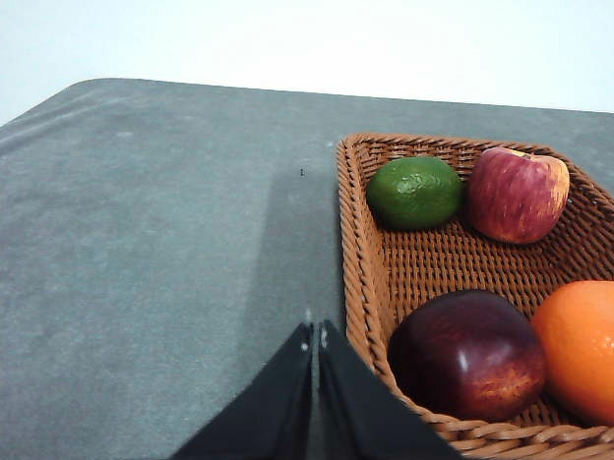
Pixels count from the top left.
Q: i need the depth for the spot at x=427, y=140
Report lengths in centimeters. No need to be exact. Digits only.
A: 39
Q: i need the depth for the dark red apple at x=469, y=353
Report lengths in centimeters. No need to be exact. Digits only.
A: 19
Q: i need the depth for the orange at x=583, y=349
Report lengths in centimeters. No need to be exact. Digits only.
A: 20
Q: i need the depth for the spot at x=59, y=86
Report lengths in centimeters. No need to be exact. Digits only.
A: 73
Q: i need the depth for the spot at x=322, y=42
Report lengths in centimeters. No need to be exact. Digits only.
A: 68
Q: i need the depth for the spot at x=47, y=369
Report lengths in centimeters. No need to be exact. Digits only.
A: 25
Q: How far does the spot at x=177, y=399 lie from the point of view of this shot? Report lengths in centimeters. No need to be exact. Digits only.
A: 24
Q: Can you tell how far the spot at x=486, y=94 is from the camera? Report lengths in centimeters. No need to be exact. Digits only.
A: 72
